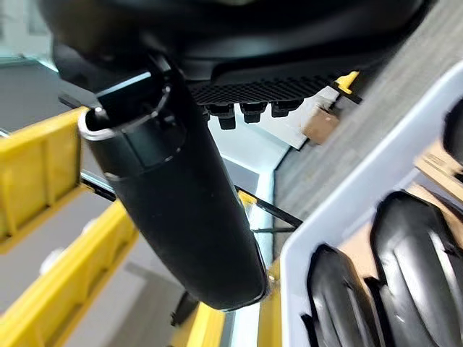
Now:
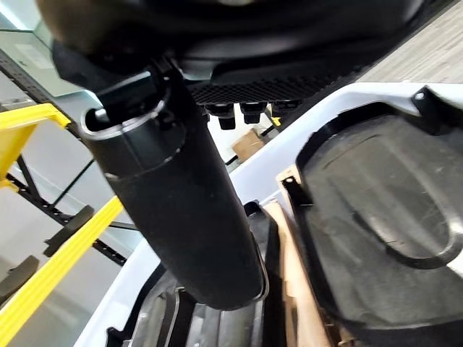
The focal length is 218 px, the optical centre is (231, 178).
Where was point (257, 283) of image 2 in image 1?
on the gripper
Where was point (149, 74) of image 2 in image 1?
on the gripper
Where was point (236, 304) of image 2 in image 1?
on the gripper
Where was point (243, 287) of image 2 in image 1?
on the gripper
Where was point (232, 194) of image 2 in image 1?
on the gripper
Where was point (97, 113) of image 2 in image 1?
on the gripper
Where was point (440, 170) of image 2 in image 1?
out of view
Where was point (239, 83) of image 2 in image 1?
on the gripper
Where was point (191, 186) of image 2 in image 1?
on the gripper
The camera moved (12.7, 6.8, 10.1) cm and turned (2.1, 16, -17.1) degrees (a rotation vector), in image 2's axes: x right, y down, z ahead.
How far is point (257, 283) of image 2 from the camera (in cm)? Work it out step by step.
Same point in image 1: it moves with the camera, so can't triangulate
Depth by eye ≈ 8.7 cm
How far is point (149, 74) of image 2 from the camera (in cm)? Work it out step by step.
Same point in image 1: it moves with the camera, so can't triangulate
Depth by eye ≈ 5.1 cm
